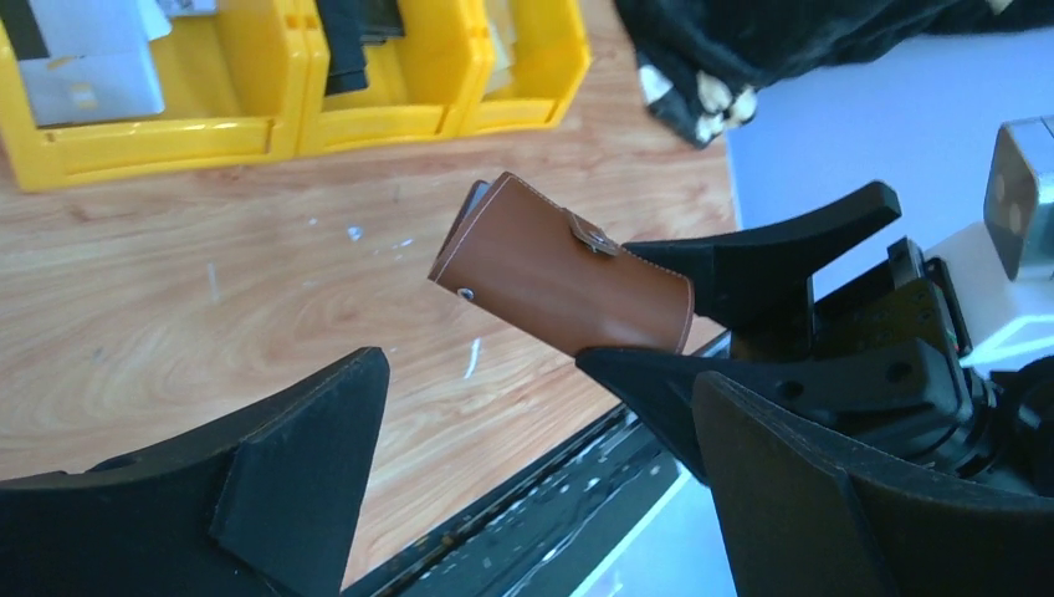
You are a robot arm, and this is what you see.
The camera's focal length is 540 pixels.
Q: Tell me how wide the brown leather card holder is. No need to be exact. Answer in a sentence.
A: I'd say 5 centimeters.
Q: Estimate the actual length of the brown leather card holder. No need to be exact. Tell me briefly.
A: Roughly 10 centimeters at its longest.
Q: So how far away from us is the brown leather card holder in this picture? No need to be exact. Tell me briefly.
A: Depth: 21 centimeters.
